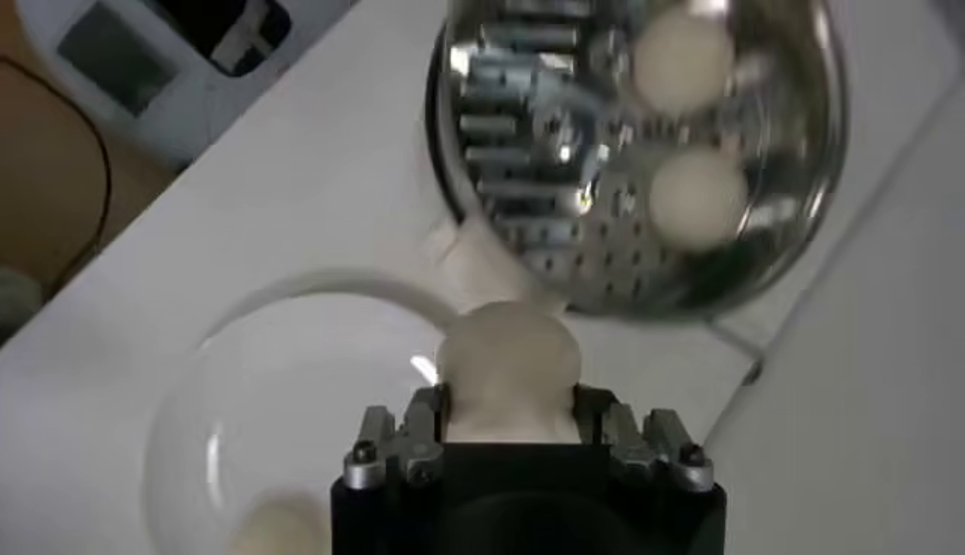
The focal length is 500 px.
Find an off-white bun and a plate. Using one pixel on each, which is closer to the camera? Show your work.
Off-white bun: at (685, 45), depth ≈ 36.1 cm
Plate: at (326, 355), depth ≈ 46.6 cm
Depths: 36.1 < 46.6
Answer: off-white bun
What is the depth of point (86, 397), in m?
0.424
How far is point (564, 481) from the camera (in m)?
0.149
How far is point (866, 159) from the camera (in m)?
0.637
